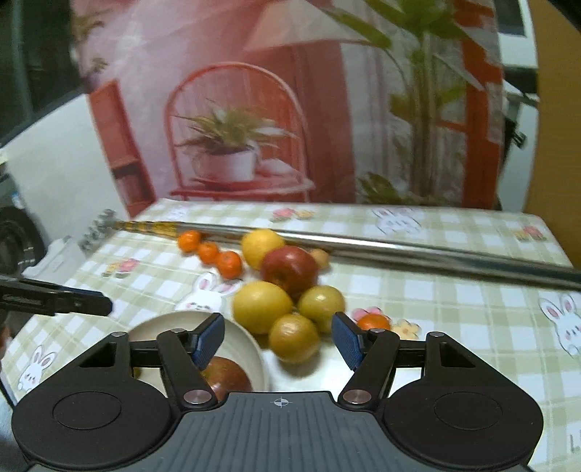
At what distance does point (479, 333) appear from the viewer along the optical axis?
0.702 feet

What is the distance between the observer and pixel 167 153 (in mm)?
733

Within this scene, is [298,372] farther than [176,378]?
Yes

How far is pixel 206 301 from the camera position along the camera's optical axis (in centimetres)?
33.4

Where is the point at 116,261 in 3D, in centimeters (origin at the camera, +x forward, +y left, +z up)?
(45.9, 31.2, -1.3)

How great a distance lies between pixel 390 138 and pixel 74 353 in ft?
2.367

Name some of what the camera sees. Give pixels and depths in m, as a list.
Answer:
- red-yellow apple (227, 375): 0.181 m

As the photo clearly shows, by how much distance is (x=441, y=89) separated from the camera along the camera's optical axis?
0.428 m

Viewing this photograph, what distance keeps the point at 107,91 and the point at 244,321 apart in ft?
2.834

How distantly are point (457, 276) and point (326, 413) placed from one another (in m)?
0.311

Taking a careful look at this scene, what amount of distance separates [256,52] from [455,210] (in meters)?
0.538

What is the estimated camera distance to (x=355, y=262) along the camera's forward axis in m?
0.342

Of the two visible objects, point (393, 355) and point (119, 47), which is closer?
point (393, 355)

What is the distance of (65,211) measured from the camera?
3.708 feet

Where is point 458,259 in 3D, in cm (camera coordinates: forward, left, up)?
(27.5, -21.6, -0.6)

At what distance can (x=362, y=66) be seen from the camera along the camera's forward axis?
46.0 centimetres

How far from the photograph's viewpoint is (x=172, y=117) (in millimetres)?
653

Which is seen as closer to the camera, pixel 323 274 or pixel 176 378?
pixel 176 378
